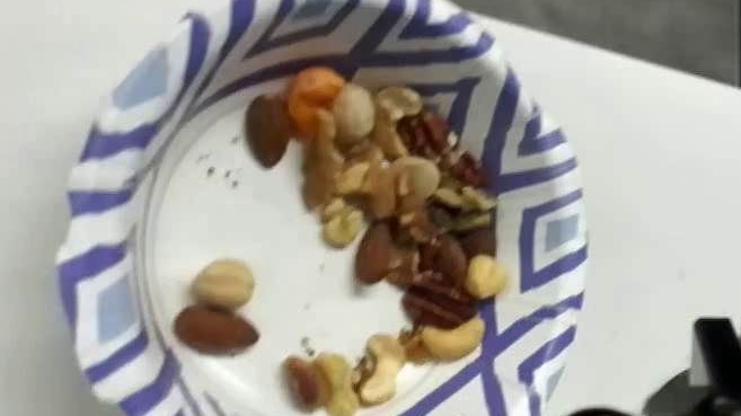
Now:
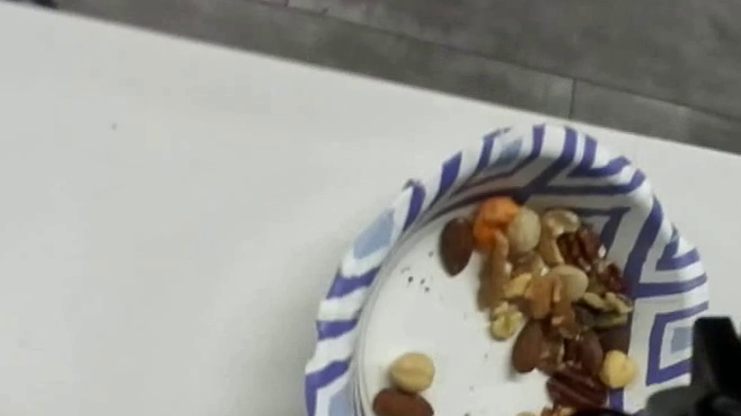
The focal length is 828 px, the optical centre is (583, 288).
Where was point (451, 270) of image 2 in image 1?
[265, 161]
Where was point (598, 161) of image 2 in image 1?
[435, 15]
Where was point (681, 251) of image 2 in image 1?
[545, 131]
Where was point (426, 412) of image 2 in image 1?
[250, 334]
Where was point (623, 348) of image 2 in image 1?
[489, 252]
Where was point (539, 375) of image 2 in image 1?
[392, 290]
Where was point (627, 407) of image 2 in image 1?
[503, 323]
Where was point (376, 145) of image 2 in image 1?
out of view
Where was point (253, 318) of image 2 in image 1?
out of view
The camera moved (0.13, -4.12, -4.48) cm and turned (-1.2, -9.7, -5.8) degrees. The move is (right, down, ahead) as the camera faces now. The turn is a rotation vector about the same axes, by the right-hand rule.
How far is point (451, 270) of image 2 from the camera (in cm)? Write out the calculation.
Match in image 1: (265, 161)
Lens distortion: small
Without the rotation = (265, 161) rotated by (1.2, 9.7, 5.8) degrees = (431, 126)
Shift in y = 126 − 270 = -144 px
Pixels from centre = 126 − 288 = -162 px
Depth = (focal length × move down − pixels from centre × move ahead) ÷ shift = (828 × (-4.12) − (-162) × (-4.48)) ÷ (-144) = (-3411.36 − 725.76) ÷ (-144) = -4137.12 ÷ (-144) = 28.7 cm
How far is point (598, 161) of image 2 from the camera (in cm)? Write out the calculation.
Match in image 1: (435, 15)
Lens distortion: small
Without the rotation = (435, 15) rotated by (1.2, 9.7, 5.8) degrees = (605, -7)
Shift in y = -7 − 161 = -168 px
Pixels from centre = -7 − 288 = -295 px
Depth = (focal length × move down − pixels from centre × move ahead) ÷ shift = (828 × (-4.12) − (-295) × (-4.48)) ÷ (-168) = (-3411.36 − 1321.6) ÷ (-168) = -4732.96 ÷ (-168) = 28.2 cm
